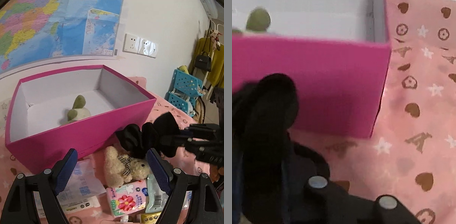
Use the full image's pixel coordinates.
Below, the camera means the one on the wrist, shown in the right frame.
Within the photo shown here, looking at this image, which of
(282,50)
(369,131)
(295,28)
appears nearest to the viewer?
(282,50)

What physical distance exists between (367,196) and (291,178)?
117 millimetres

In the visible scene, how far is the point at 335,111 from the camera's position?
20.1 centimetres

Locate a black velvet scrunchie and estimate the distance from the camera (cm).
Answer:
[266,130], 9.5 cm

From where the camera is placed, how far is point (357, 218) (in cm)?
7.3

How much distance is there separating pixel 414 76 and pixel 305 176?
0.742 feet

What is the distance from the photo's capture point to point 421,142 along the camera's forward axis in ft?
0.73

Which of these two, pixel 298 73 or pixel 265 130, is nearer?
pixel 265 130

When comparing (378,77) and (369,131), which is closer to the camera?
(378,77)

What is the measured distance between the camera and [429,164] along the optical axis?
207 mm

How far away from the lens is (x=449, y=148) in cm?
21.7

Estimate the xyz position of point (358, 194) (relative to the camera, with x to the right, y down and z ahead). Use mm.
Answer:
(16, 67, 186)

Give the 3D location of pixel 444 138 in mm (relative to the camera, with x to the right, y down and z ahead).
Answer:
(106, 29, 225)

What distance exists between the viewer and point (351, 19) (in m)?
0.36

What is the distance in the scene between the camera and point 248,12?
1.260 ft

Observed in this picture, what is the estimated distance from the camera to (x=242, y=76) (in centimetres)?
18.3

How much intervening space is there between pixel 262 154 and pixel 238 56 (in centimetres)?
10.5

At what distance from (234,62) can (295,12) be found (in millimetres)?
249
